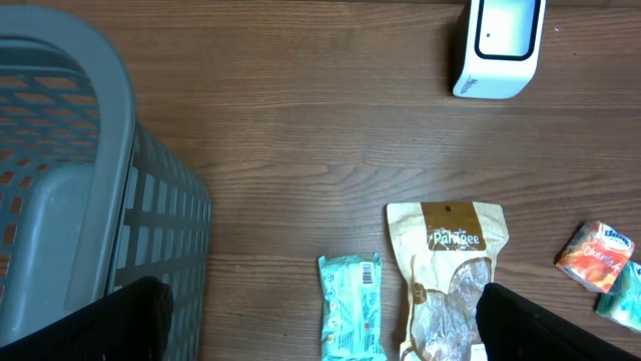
Query: fingertip offset to the grey basket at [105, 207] in gripper frame (m)? Reply in plain English.
Result: The fingertips will meet the grey basket after a gripper-frame move of 0.087 metres left, 0.006 metres up and 0.042 metres forward.
Query: Say whether the teal packet at [351, 274] is less than 0.1 metres from the pincer tips.
Result: no
Query: What lateral correction lines the TCP up with the tan pouch (m)? Reply in plain English.
Result: Laterally, the tan pouch lies away from the gripper tips by 0.152 metres right.
Query: How deep is the tan pouch relative to the fingertips, in the gripper's pointing direction (m)? Reply in plain English.
Result: The tan pouch lies ahead of the gripper tips, along the gripper axis, by 0.252 metres.
